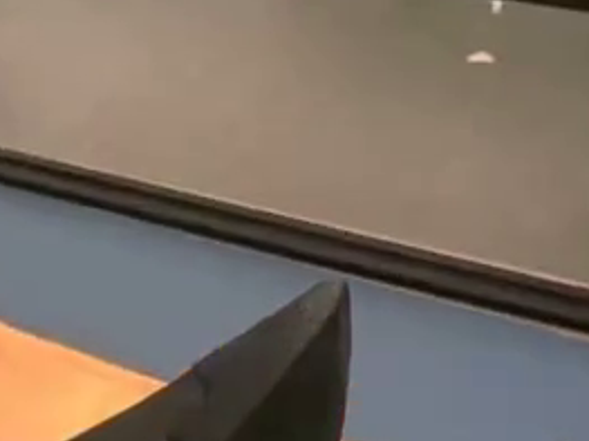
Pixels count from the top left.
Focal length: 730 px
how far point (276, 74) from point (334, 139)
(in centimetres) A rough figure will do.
~25 cm
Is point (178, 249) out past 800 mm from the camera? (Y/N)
N
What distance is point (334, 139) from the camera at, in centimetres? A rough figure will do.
~155 cm
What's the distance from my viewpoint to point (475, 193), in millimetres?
~1394 mm
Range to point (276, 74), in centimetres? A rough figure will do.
~169 cm
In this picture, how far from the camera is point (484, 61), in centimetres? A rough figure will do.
~156 cm
